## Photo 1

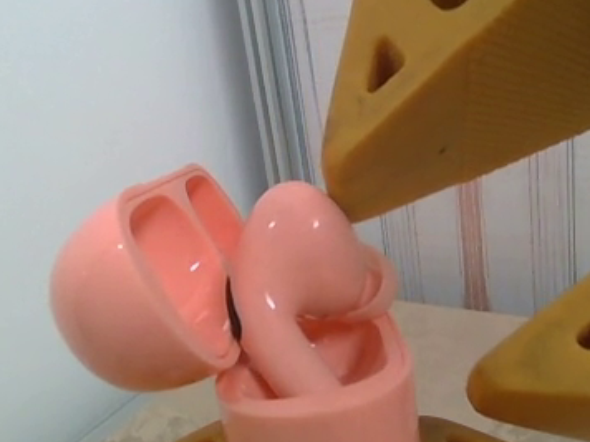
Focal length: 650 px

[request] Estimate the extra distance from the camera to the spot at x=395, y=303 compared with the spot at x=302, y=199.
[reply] The gap is 0.70 m.
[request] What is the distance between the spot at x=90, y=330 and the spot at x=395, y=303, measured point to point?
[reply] It comes to 0.73 m.
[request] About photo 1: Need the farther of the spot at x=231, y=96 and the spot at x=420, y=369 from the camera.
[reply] The farther one is the spot at x=231, y=96.
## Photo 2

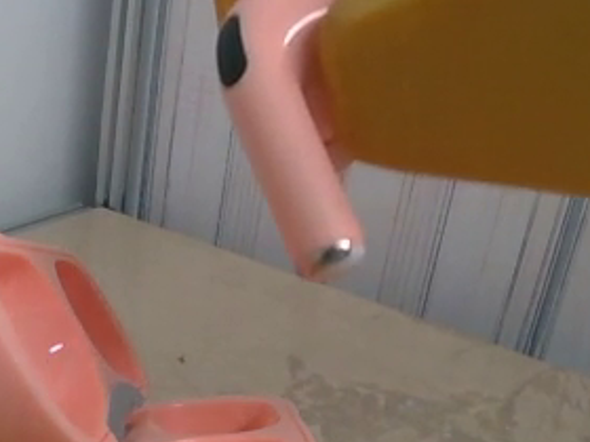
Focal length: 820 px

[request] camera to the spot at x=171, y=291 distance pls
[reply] Close to 0.71 m.
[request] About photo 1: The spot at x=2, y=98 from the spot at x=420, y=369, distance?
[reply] Approximately 0.47 m.
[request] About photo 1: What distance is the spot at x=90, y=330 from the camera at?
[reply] Somewhere near 0.06 m.
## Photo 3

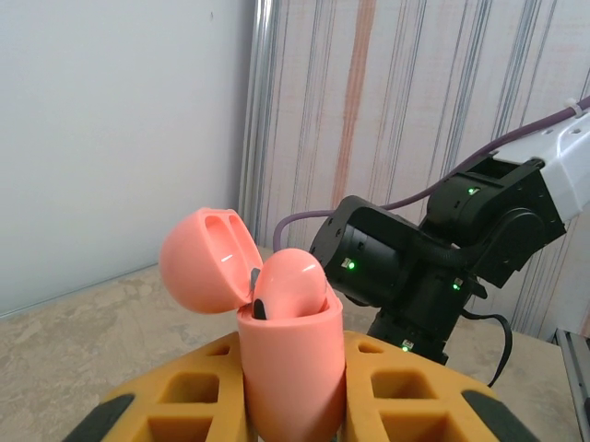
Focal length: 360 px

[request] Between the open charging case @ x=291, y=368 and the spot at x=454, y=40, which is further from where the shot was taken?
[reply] The more distant is the spot at x=454, y=40.
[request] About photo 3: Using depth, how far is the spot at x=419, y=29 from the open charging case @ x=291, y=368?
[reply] About 0.80 m.
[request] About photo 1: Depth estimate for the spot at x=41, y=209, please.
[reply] Depth: 0.66 m.
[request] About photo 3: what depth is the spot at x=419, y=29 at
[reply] Depth: 0.71 m.
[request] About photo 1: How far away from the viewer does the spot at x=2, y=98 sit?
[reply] It's about 0.61 m away.
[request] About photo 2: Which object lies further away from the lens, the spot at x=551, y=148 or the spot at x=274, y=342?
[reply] The spot at x=274, y=342 is further.
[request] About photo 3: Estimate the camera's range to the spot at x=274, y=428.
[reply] Approximately 0.07 m.
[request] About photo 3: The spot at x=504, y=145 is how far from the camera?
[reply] 0.29 m from the camera.
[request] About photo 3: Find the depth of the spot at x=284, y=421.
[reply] Around 0.06 m.
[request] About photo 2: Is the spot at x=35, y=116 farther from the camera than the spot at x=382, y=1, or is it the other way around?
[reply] The spot at x=35, y=116 sits farther back.
